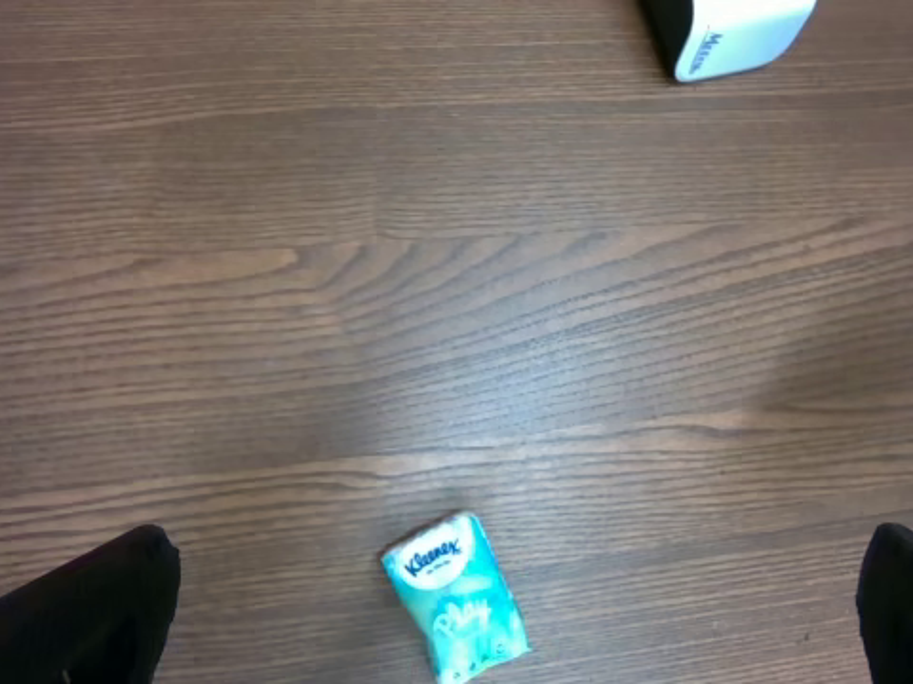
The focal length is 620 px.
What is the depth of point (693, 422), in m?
0.37
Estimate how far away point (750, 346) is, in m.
0.39
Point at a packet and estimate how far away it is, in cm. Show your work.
Position in the image: (442, 567)
Opposite edges: (415, 619), (502, 577)
Size in the image = sqrt((502 - 415)^2 + (619 - 577)^2) = 97 px
Actual size ≈ 4.6 cm
Depth = focal length * actual size / size in the image = 620 * 4.6 / 97 = 29.4 cm
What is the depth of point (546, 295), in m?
0.37
